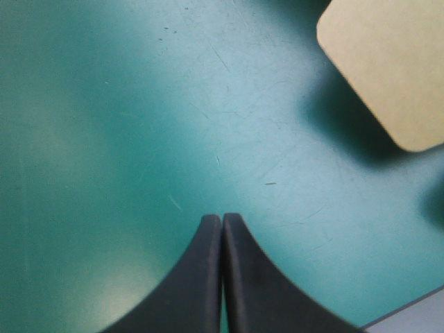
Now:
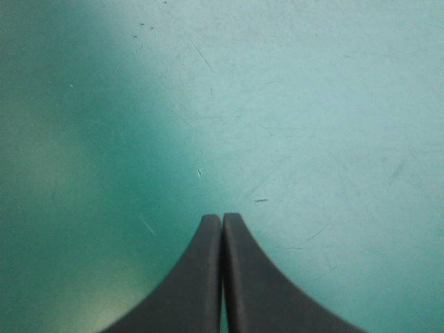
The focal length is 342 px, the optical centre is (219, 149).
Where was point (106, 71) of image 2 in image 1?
[135, 70]
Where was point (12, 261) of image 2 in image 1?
[60, 231]
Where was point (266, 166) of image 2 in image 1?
[275, 154]
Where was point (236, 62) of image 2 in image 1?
[249, 64]
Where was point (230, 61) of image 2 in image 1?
[244, 62]
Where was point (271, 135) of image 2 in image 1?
[279, 128]
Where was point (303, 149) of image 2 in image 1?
[307, 140]
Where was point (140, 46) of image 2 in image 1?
[165, 47]
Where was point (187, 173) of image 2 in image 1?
[207, 160]
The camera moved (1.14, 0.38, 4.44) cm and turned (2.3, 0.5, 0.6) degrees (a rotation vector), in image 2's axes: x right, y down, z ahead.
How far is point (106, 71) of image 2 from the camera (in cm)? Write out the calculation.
Same point in image 1: (135, 70)
Lens distortion: small
With the camera's turn undone = (135, 70) rotated by (-2.3, -0.5, -0.6) degrees = (132, 85)
Parallax in x = 132 - 106 = 26 px
Pixels from centre = 132 - 219 = -87 px
Depth = (focal length * move right - pixels from centre * move ahead) / parallax = (342 * 1.14 - (-87) * 4.44) / 26 = (389.88 - (-386.28)) / 26 = 776.16 / 26 = 29.9 cm
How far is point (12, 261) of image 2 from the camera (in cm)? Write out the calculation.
Same point in image 1: (60, 231)
Lens distortion: small
With the camera's turn undone = (60, 231) rotated by (-2.3, -0.5, -0.6) degrees = (56, 248)
Parallax in x = 56 - 12 = 44 px
Pixels from centre = 56 - 219 = -163 px
Depth = (focal length * move right - pixels from centre * move ahead) / parallax = (342 * 1.14 - (-163) * 4.44) / 44 = (389.88 - (-723.72)) / 44 = 1113.6 / 44 = 25.3 cm
